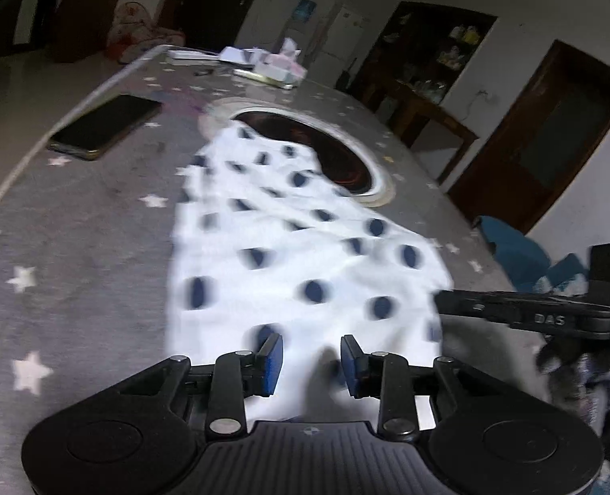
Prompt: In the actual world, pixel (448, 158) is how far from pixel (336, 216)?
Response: about 2.713 m

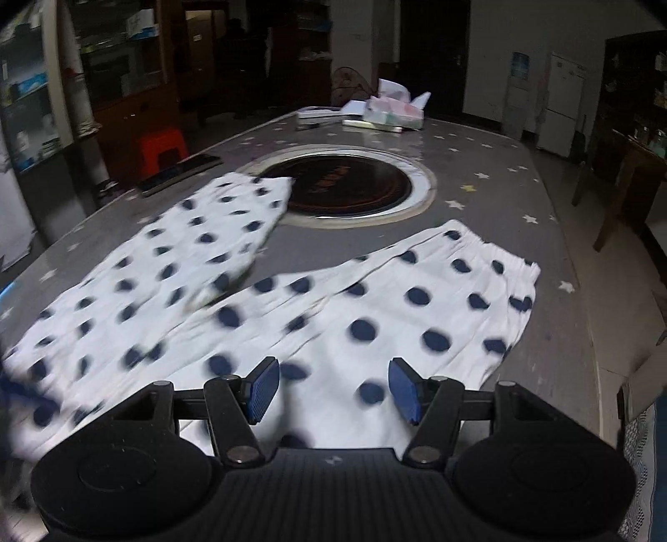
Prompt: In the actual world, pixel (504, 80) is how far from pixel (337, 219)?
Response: about 4.692 m

